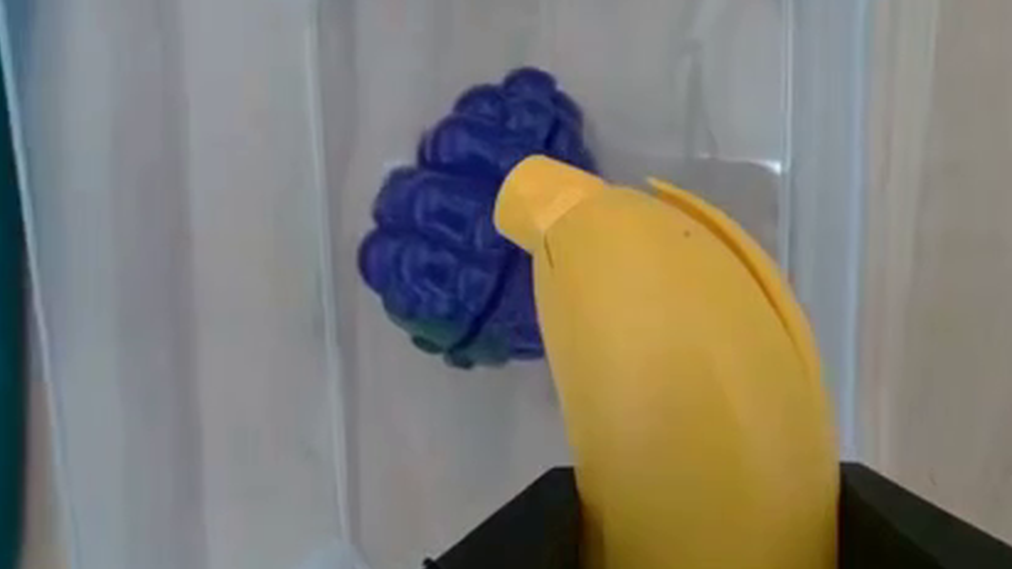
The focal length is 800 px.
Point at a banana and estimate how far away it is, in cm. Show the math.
Position in the image: (675, 328)
Edges: (578, 485), (835, 457)
Size in pixels = sqrt((835 - 578)^2 + (485 - 457)^2) = 259 px
True size ≈ 2.9 cm
Distance from the camera = focal length * true size / size in pixels = 800 * 2.9 / 259 = 9.0 cm
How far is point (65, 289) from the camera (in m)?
0.218
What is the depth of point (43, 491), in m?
0.229
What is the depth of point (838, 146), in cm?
18.8
